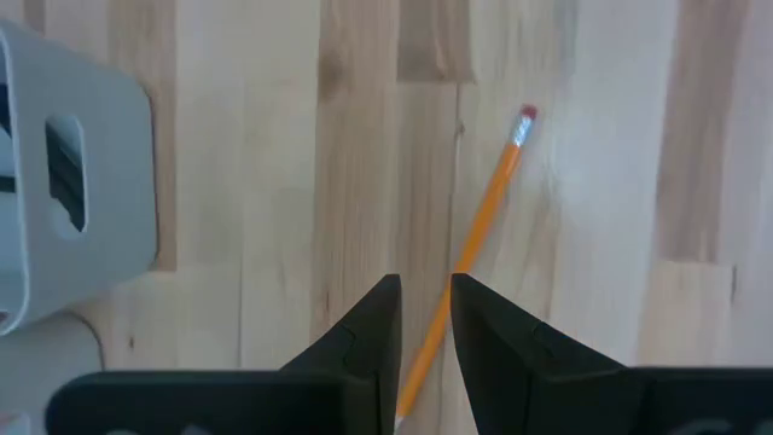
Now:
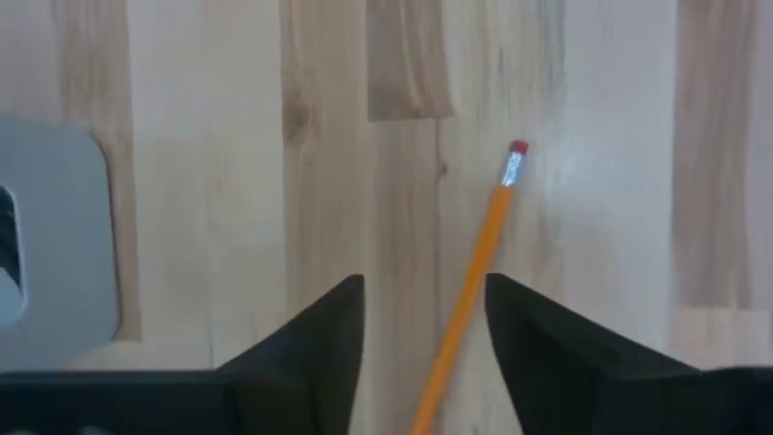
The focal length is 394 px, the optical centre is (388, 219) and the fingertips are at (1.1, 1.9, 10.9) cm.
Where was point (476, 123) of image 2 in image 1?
[493, 89]
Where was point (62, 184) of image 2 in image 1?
[115, 119]
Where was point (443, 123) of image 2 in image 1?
[464, 88]
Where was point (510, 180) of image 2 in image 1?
[519, 141]
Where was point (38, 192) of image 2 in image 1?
[96, 126]
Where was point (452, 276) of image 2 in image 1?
[462, 224]
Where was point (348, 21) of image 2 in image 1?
out of view
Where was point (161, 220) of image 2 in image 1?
[199, 161]
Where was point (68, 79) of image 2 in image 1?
[115, 20]
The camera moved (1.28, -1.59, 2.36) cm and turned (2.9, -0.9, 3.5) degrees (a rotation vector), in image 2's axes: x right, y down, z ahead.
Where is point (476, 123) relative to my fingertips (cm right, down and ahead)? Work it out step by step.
Same point in image 1: (493, 89)
Lens distortion: small
Without the rotation = (493, 89) rotated by (-2.9, 0.9, -3.5) degrees = (491, 104)
Disparity in y = 104 - 123 = -19 px
Pixels from centre = 104 - 219 = -115 px
Depth = (focal length * move down - pixels from centre * move ahead) / disparity = (394 * (-1.59) - (-115) * 2.36) / (-19) = (-626.46 - (-271.4)) / (-19) = -355.06 / (-19) = 18.7 cm
Right of the camera = (x - centre x) * depth / focal length = (476 - 388) * 18.7 / 394 = 4.2 cm
Down from the camera = (y - centre y) * depth / focal length = (123 - 219) * 18.7 / 394 = -4.6 cm
Offset = (right, down, depth) - fingertips = (4.2, -4.6, 18.7) - (1.1, 1.9, 10.9) = (3.1, -6.5, 7.8) cm
Between the fingers? no
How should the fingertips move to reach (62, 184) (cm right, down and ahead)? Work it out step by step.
Same point in image 1: (115, 119)
Lens distortion: small
Without the rotation = (115, 119) rotated by (-2.9, 0.9, -3.5) degrees = (122, 157)
Disparity in x = 122 - 62 = 60 px
Pixels from centre = 122 - 388 = -266 px
Depth = (focal length * move right - pixels from centre * move ahead) / disparity = (394 * 1.28 - (-266) * 2.36) / 60 = (504.32 - (-627.76)) / 60 = 1132.08 / 60 = 18.9 cm
Right of the camera ~ -15.9 cm
Down from the camera ~ -1.7 cm
Offset = (right, down, depth) - fingertips = (-15.9, -1.7, 18.9) - (1.1, 1.9, 10.9) = (-17.0, -3.6, 8.0) cm
Between the fingers? no
